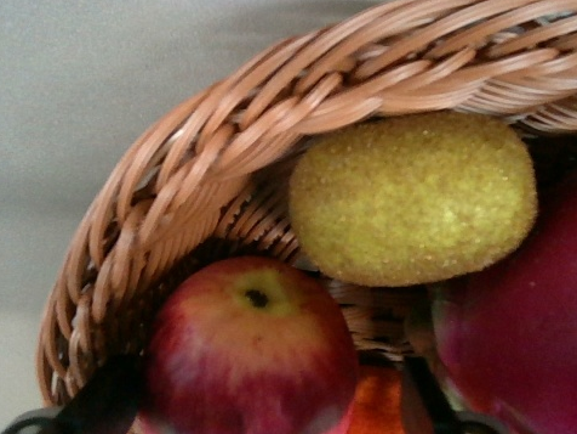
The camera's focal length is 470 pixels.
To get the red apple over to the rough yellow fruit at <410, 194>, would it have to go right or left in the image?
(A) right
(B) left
(A)

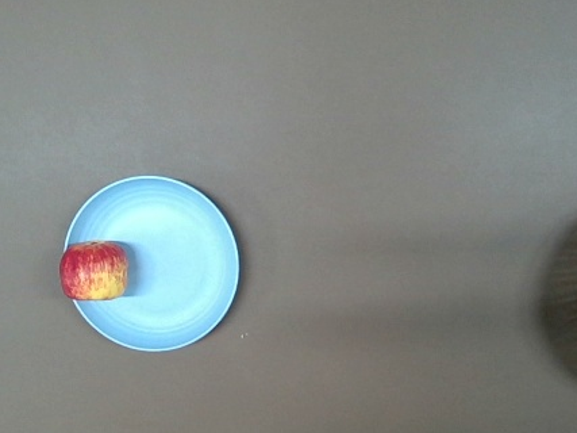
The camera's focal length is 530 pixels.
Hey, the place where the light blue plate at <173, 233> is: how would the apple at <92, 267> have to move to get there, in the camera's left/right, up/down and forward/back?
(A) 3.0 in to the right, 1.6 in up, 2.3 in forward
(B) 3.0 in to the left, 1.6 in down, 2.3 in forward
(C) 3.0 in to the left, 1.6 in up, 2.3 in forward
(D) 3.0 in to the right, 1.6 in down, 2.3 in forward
(A)

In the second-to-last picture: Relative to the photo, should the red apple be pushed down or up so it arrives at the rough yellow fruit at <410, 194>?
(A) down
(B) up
(B)

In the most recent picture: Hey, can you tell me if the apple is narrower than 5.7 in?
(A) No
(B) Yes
(B)

